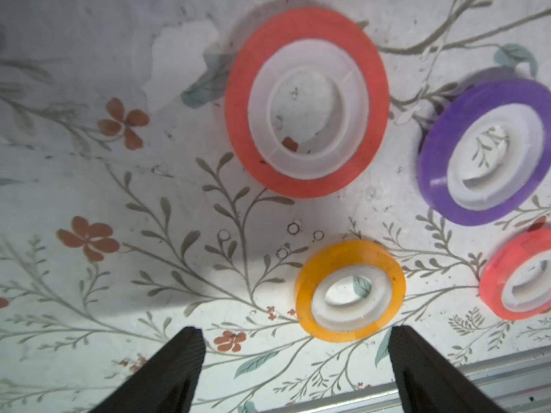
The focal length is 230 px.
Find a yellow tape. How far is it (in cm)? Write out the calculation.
Position in the image: (357, 252)
Edge pixels: (295, 300), (405, 281)
Apparent span = sqrt((405 - 295)^2 + (300 - 281)^2) = 112 px
Actual span ≈ 5.6 cm
Depth = focal length * actual span / apparent span = 230 * 5.6 / 112 = 11.5 cm
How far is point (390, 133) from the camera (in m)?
0.090
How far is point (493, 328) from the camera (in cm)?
14.6
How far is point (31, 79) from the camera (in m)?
0.070
